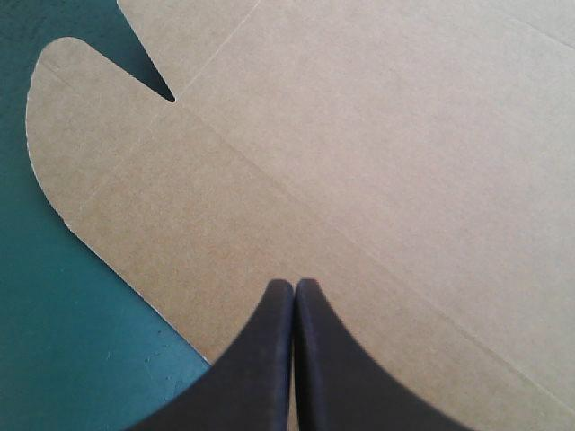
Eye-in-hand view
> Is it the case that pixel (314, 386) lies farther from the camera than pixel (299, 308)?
no
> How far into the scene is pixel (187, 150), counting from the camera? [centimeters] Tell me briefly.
Roughly 28 cm.
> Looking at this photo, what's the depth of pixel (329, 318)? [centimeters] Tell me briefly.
That's 10 cm.
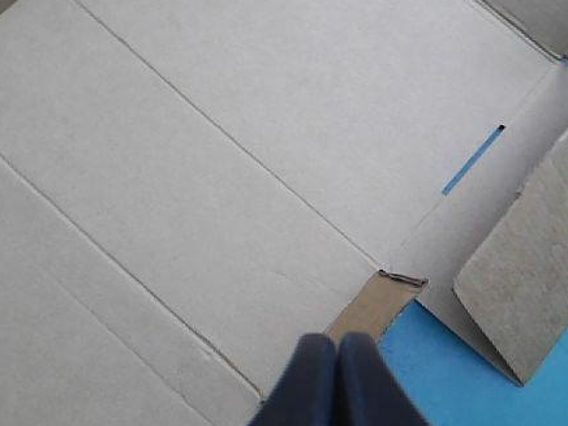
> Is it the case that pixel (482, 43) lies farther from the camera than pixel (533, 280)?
yes
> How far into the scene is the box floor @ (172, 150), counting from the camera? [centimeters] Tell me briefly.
Roughly 39 cm.
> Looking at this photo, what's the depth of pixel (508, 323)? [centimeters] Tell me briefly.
That's 33 cm.
